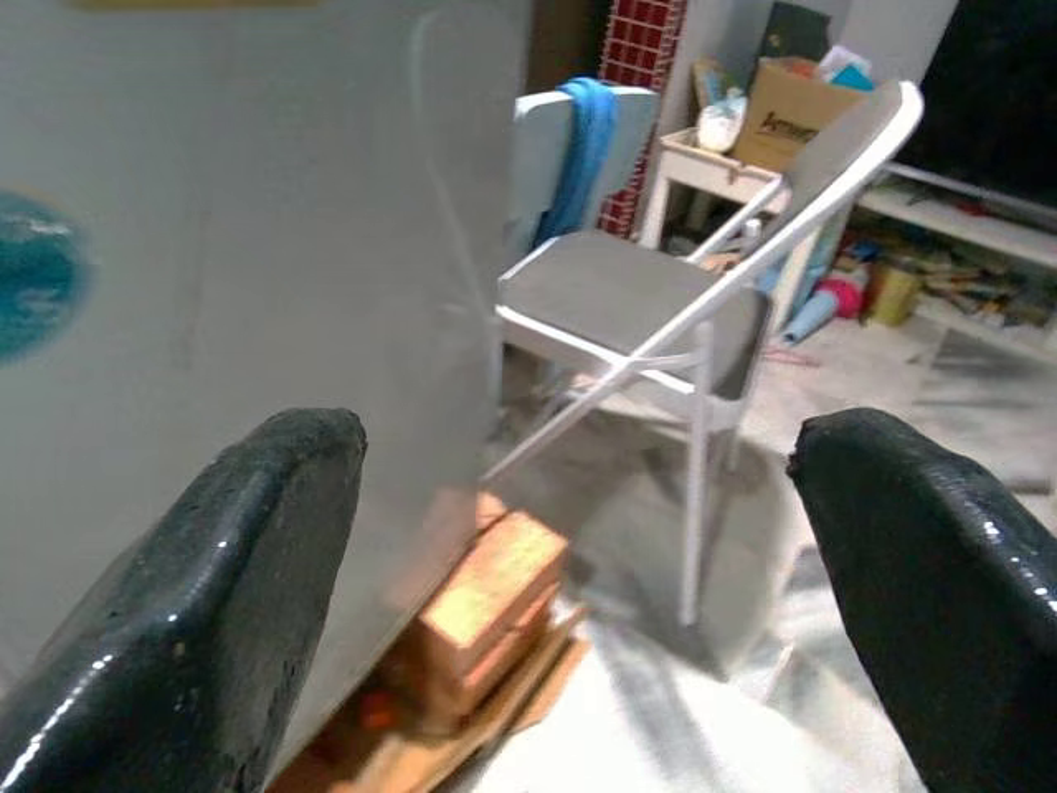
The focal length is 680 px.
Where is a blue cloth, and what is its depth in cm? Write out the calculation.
Position in the image: (592, 98)
Opposite edges: (568, 231), (592, 78)
Apparent size = √((592 - 568)² + (231 - 78)²) = 155 px
Physical size ≈ 23.9 cm
Depth = focal length · physical size / apparent size = 680 · 23.9 / 155 = 104.9 cm
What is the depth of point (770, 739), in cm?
90.3
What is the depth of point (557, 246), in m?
1.082
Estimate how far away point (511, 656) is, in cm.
85.1
